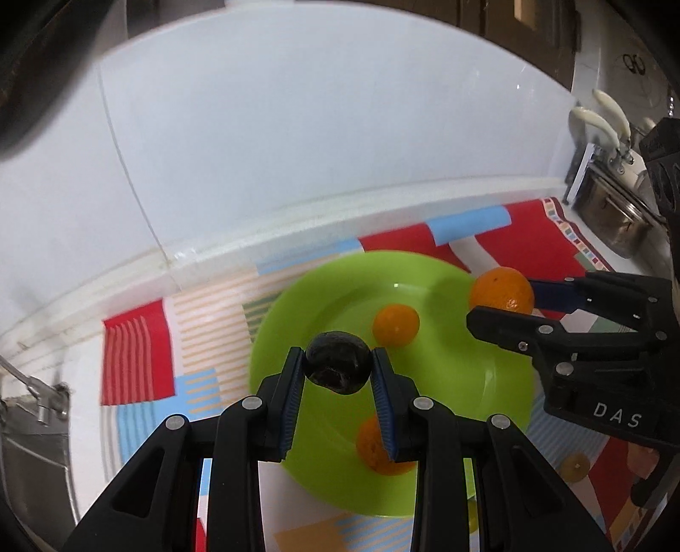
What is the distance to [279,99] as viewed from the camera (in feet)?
0.500

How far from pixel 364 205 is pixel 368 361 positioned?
0.607 ft

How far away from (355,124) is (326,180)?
5.8 cm

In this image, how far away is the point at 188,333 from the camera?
0.202m

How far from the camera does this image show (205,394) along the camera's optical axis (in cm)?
17.2

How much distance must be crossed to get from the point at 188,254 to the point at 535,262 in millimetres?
395

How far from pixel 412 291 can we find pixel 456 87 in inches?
8.38

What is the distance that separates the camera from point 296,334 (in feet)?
0.631

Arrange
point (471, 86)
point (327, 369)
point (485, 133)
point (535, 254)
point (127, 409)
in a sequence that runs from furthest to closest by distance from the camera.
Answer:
point (535, 254) → point (485, 133) → point (471, 86) → point (127, 409) → point (327, 369)

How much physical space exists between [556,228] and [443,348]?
34.3 centimetres

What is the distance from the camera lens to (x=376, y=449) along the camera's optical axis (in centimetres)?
11.8

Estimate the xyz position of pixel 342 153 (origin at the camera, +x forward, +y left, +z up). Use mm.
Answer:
(207, -5, 118)

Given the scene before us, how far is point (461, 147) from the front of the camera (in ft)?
0.794

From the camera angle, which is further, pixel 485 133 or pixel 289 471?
pixel 485 133

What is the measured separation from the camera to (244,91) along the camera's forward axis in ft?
0.453

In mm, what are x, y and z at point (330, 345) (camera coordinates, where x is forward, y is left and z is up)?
(104, 3, -23)

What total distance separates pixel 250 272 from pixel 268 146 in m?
0.114

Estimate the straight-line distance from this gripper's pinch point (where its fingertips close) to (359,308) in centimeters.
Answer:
9.1

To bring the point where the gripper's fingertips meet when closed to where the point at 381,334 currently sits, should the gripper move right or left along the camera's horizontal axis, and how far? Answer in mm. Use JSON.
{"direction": "right", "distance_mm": 32}

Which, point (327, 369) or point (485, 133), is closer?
point (327, 369)

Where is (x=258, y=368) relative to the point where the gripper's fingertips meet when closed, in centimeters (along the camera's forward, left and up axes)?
(3.8, 5.4, -2.0)

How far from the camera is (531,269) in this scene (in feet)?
0.837

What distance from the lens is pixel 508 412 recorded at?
143mm

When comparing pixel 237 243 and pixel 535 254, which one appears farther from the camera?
pixel 535 254

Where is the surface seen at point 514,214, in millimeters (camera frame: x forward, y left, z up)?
(311, -262, 109)

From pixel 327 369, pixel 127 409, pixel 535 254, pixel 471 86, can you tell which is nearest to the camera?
pixel 327 369

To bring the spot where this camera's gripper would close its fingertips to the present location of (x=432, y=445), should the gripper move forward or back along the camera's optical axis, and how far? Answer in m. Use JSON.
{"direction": "back", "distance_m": 0.075}
